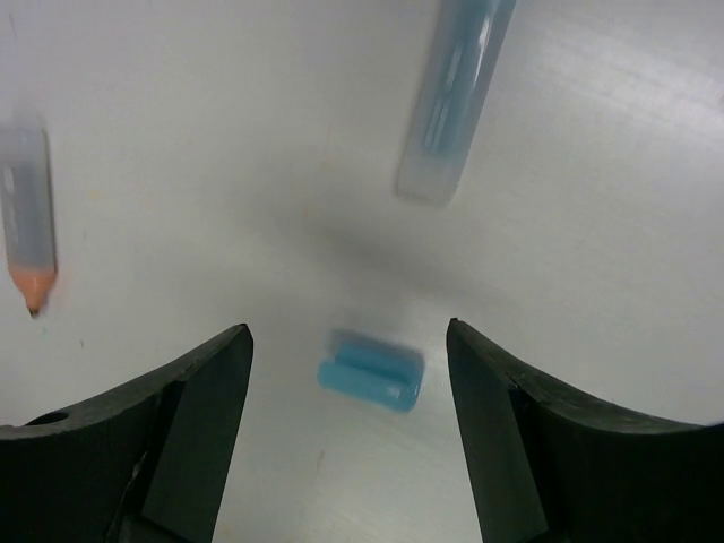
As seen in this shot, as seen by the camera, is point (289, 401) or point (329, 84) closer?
point (329, 84)

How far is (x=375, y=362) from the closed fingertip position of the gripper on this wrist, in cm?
6.4

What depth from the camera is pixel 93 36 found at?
202mm

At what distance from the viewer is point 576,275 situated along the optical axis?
180 millimetres

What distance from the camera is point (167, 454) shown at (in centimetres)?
8.6

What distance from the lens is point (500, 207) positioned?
0.591 ft

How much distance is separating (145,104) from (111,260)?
0.082 m

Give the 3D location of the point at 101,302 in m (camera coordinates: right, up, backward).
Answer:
(-0.142, -0.015, -0.240)

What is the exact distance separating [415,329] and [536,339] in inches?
2.04

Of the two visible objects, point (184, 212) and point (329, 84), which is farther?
point (184, 212)

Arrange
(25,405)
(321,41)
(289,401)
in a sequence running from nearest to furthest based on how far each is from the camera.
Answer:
1. (321,41)
2. (289,401)
3. (25,405)

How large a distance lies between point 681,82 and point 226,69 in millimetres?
176

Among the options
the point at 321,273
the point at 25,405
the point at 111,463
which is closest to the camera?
the point at 111,463

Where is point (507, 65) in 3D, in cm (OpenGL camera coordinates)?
(5.4, 7.9, -16.7)

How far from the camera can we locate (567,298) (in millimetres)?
183

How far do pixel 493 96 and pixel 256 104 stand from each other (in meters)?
0.099

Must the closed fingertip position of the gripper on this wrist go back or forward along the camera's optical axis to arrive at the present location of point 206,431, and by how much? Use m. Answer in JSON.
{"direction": "back", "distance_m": 0.043}

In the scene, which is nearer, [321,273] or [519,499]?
[519,499]

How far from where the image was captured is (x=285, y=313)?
215 millimetres

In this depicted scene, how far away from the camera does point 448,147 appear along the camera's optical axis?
177 millimetres

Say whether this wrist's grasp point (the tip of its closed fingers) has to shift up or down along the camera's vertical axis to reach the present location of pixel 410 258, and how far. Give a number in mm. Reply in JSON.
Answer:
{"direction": "up", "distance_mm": 26}

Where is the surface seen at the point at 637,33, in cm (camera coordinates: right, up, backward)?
(9.6, 8.5, -15.5)

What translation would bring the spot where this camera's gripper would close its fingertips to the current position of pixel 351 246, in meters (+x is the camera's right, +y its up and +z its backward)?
(-0.001, 0.032, -0.049)

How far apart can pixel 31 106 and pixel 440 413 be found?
250 millimetres

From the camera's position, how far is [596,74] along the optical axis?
0.161m

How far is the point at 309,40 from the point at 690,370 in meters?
0.205

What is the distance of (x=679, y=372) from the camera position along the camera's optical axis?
180mm
